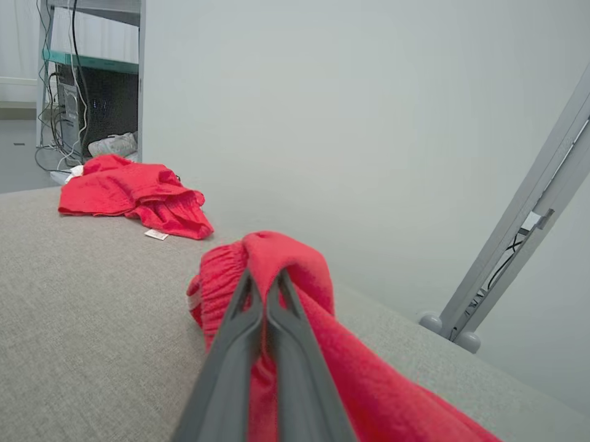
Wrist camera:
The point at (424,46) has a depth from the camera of 54.3 centimetres.
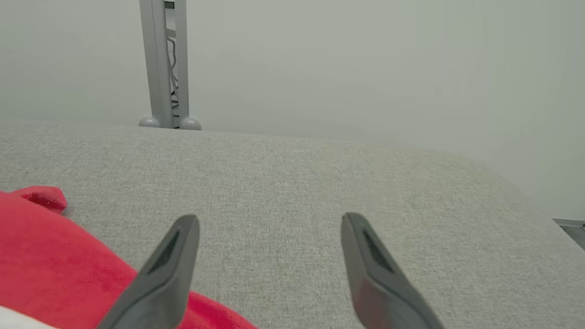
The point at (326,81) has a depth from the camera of 63.1 centimetres.
